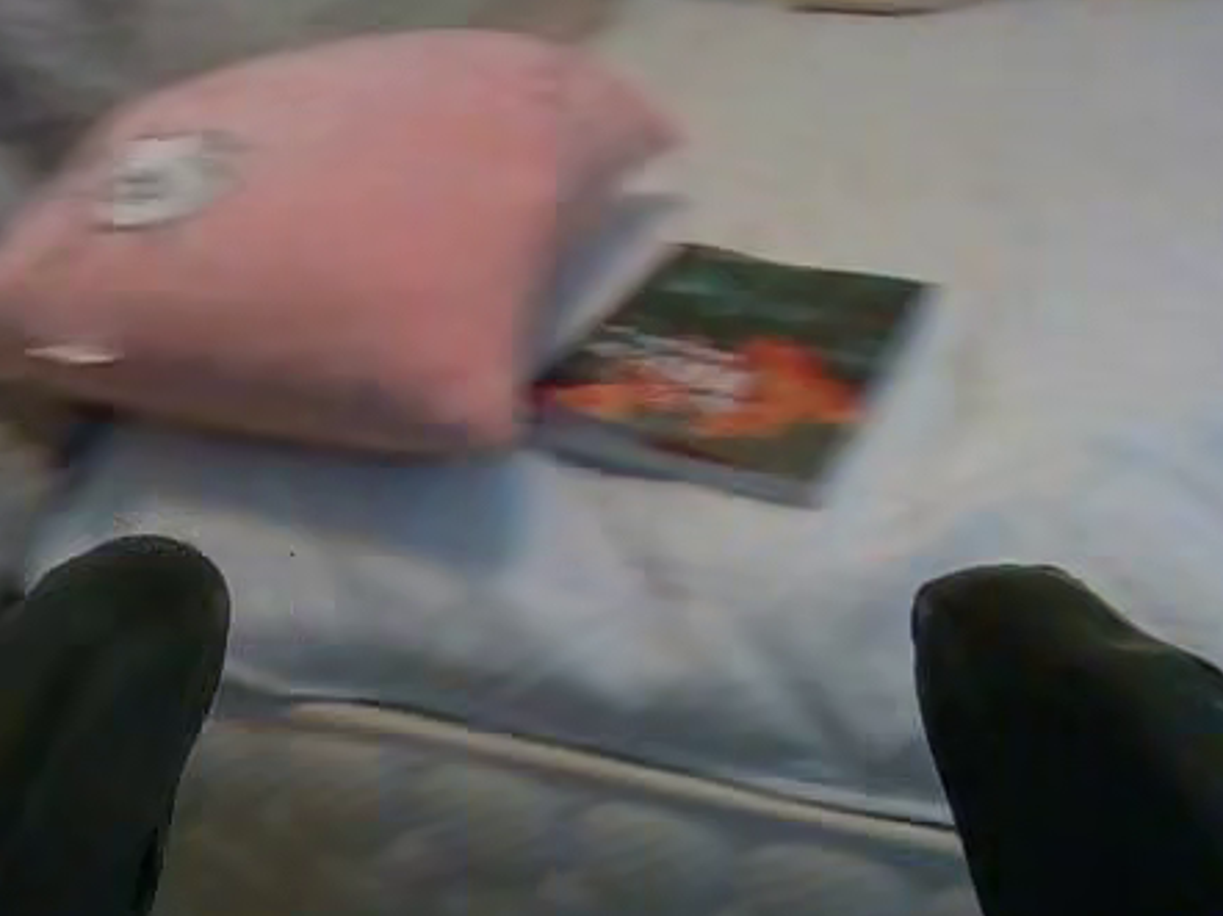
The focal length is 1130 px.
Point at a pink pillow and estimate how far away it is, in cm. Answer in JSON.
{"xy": [308, 228], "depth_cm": 46.6}
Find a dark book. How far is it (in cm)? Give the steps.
Pixel: (740, 369)
Endpoints: (568, 345), (882, 397)
Size in the image = sqrt((882 - 568)^2 + (397 - 345)^2) = 318 px
True size ≈ 14.5 cm
Distance from the camera = focal length * true size / size in the image = 1130 * 14.5 / 318 = 51.5 cm
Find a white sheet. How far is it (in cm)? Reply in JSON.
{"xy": [1135, 374], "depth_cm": 49.2}
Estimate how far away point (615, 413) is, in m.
0.492
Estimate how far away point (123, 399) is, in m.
0.493
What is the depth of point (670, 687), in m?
0.429
